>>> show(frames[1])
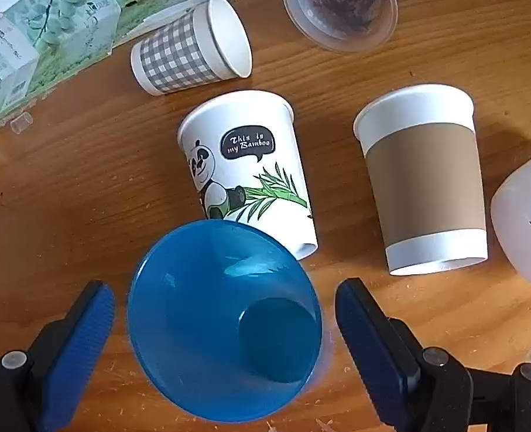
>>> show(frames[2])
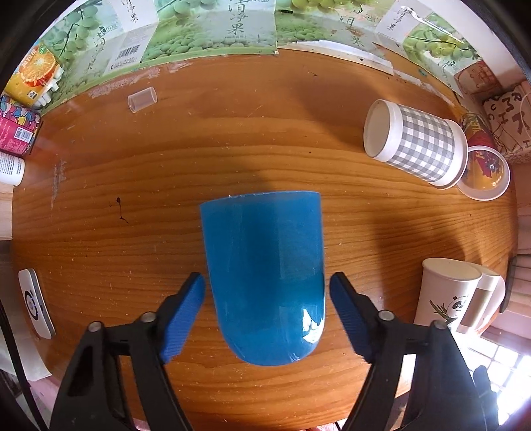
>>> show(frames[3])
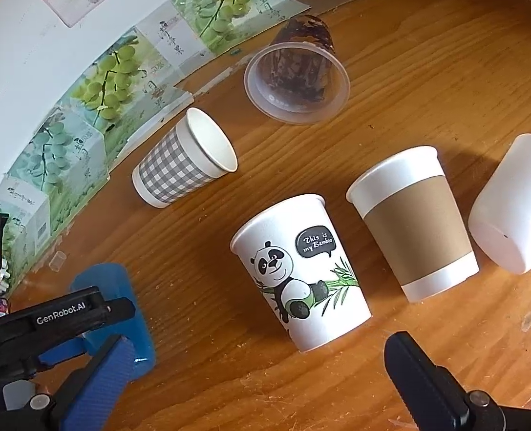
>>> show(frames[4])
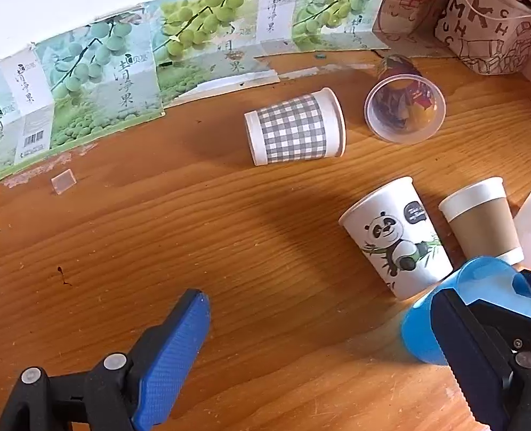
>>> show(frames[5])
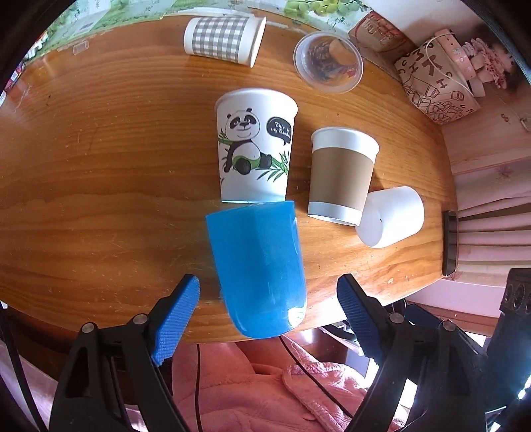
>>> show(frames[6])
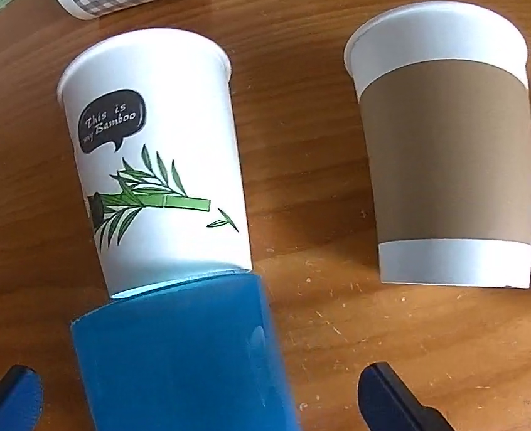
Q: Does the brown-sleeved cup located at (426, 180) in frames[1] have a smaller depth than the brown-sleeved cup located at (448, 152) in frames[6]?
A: no
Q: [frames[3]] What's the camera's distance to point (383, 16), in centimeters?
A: 30.8
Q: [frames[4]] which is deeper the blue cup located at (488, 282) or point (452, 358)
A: blue cup located at (488, 282)
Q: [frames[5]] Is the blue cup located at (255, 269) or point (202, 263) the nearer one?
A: blue cup located at (255, 269)
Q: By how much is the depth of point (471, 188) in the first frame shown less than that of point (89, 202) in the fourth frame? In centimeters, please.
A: 14.8
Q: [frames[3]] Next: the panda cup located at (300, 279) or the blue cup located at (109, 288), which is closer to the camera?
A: panda cup
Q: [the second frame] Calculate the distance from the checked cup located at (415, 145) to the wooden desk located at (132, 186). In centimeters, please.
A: 22.6
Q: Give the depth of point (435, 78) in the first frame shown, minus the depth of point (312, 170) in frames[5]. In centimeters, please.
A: 5.4
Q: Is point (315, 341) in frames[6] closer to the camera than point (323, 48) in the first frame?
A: yes
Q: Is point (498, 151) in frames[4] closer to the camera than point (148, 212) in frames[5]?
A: no
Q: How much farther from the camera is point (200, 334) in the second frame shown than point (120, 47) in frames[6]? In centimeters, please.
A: 2.9
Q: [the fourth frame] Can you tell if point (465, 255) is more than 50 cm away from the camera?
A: no
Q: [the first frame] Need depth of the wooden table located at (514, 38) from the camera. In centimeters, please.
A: 23.1
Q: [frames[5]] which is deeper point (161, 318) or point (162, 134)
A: point (162, 134)
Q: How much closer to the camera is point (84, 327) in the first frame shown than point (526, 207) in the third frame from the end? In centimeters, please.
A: 18.8
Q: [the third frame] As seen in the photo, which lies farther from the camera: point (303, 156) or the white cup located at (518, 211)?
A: point (303, 156)
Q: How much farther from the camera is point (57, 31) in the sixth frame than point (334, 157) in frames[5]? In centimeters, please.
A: 7.3
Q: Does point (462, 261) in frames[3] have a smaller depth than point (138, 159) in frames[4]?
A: yes
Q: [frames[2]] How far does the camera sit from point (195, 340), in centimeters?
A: 14.5
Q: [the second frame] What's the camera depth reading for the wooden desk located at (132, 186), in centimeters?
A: 14.2
